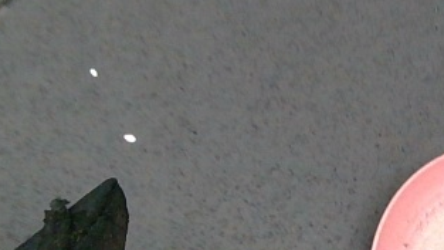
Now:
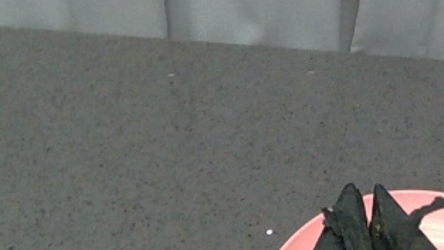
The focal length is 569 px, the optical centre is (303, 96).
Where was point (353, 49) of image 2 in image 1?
out of view
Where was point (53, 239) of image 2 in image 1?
[192, 96]
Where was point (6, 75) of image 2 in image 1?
out of view
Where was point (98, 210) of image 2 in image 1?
[237, 79]
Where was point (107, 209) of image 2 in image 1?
[245, 80]
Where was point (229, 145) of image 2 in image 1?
[369, 46]
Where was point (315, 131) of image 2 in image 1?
out of view
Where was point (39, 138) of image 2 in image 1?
out of view
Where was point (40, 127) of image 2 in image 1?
out of view
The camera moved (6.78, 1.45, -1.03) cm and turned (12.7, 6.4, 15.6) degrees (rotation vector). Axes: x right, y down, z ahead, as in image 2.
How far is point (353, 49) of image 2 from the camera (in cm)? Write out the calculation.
Match in image 1: out of view, so can't triangulate
Depth ≈ 61.0 cm
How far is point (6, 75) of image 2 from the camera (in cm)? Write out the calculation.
Match in image 1: out of view, so can't triangulate
Depth ≈ 55.5 cm
